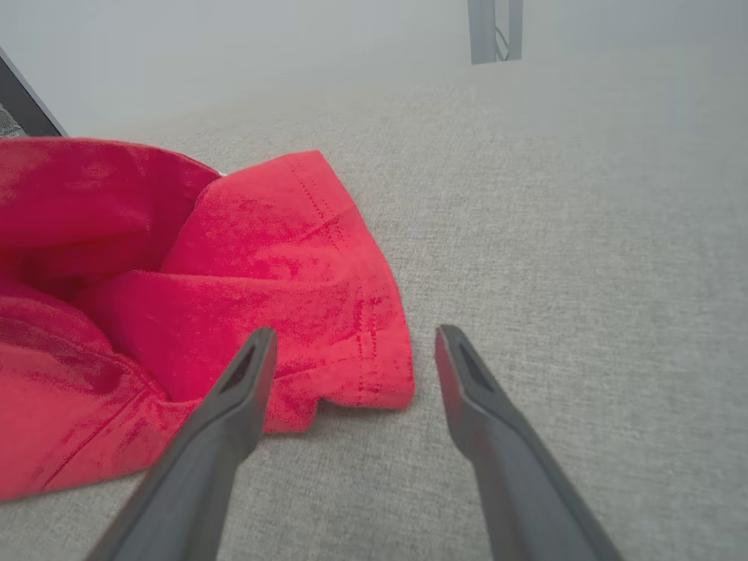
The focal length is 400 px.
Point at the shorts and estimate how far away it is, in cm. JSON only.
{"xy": [158, 304], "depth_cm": 15.4}
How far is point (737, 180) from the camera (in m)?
0.16
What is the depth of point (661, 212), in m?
0.15
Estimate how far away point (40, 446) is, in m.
0.14
